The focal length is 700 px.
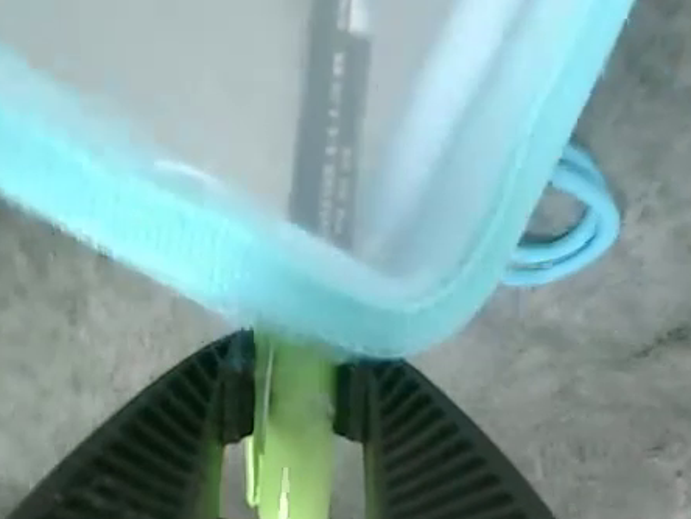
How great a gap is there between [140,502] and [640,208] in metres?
0.178

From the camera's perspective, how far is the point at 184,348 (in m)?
0.239

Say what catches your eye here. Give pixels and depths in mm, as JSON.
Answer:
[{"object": "lime-green plastic marker", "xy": [293, 468], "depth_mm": 135}]

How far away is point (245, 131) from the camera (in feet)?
0.652

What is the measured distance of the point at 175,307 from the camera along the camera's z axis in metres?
0.233

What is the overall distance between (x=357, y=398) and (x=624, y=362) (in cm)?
15.1

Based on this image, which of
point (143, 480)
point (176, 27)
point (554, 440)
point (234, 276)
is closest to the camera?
point (143, 480)

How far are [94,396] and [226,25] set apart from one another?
0.450 feet

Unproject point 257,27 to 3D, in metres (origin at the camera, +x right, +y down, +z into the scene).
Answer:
(-0.024, -0.064, 0.193)

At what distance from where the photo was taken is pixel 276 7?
0.191 m

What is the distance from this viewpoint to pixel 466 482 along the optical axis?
0.094 meters

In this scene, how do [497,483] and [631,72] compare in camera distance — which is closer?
[497,483]

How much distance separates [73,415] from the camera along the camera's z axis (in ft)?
0.825

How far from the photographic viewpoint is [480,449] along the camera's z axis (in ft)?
0.329

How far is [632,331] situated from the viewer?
23.4cm

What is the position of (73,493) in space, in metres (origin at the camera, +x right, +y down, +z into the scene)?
(-0.033, 0.028, 0.087)

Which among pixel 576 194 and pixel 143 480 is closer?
pixel 143 480

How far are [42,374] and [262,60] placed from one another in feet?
0.445
